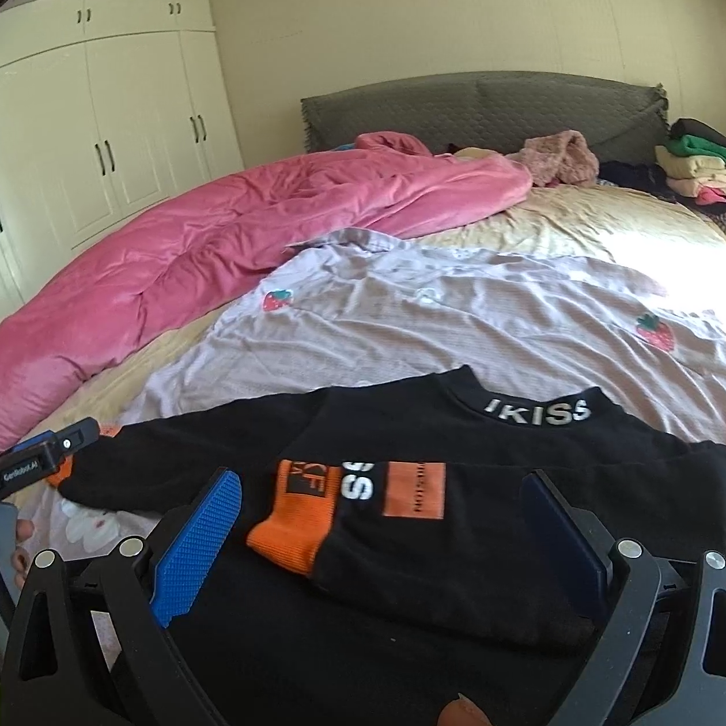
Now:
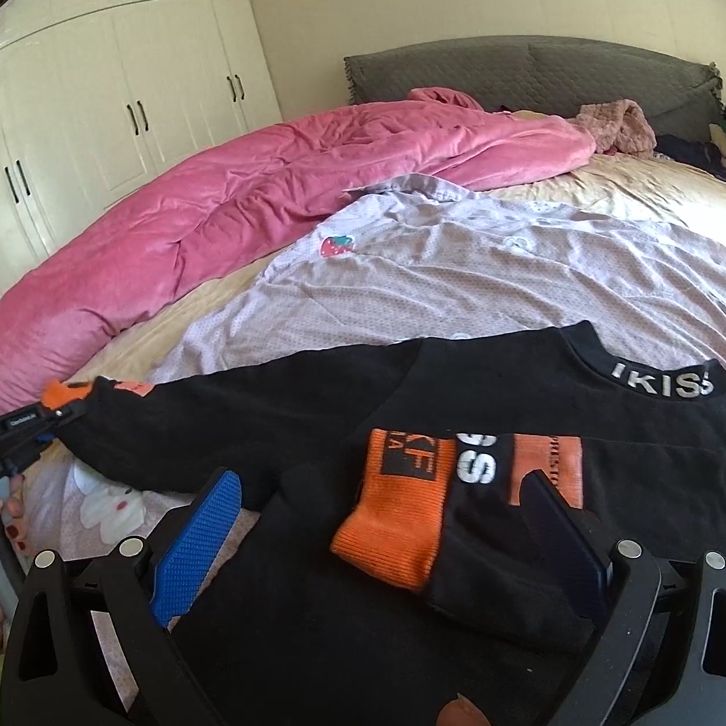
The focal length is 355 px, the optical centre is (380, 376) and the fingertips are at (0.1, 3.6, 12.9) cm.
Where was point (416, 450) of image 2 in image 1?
[311, 475]
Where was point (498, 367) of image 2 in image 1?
[385, 409]
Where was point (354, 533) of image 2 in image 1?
[263, 533]
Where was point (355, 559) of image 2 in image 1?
[263, 551]
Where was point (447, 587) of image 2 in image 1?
[327, 572]
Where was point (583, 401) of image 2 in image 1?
[453, 434]
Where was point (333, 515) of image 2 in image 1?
[252, 521]
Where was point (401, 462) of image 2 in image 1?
[300, 484]
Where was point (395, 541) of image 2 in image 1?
[291, 539]
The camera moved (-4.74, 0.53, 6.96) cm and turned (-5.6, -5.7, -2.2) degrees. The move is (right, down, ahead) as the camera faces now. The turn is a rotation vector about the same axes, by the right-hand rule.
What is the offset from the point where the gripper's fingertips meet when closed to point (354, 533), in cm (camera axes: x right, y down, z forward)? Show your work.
In image 1: (263, 533)
Lens distortion: too large to triangulate
Depth ≈ 15.6 cm
Right of the camera ≈ -1.2 cm
Down from the camera ≈ 7.4 cm
From the fingertips = (right, down, depth) − fingertips = (-1.2, 7.4, 15.6) − (0.1, 3.6, 12.9) = (-1.3, 3.8, 2.7) cm
Between the fingers? no
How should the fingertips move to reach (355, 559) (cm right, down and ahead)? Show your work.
In image 1: (263, 551)
Lens distortion: too large to triangulate
Depth ≈ 14.9 cm
Right of the camera ≈ -1.1 cm
Down from the camera ≈ 8.5 cm
From the fingertips = (right, down, depth) − fingertips = (-1.1, 8.5, 14.9) − (0.1, 3.6, 12.9) = (-1.2, 4.9, 2.0) cm
Between the fingers? no
